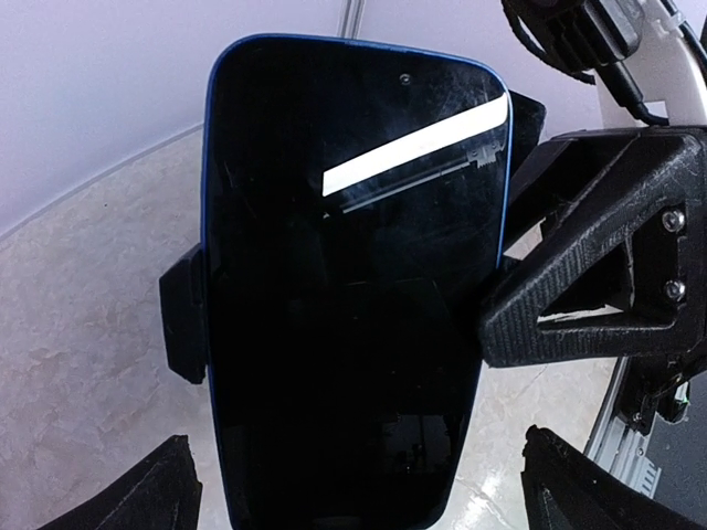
- the point at (31, 426) camera depth (millimetres): 267
- the point at (104, 409) vs the point at (470, 48) closest: point at (104, 409)
- nearer item, the point at (278, 203) vs the point at (106, 423): point at (278, 203)
- camera depth of the point at (54, 114) (millimetres): 380
- the point at (363, 368) depth (from camera) (millimetres): 92
- distance the point at (278, 203) to the point at (363, 368) (millimetres): 44
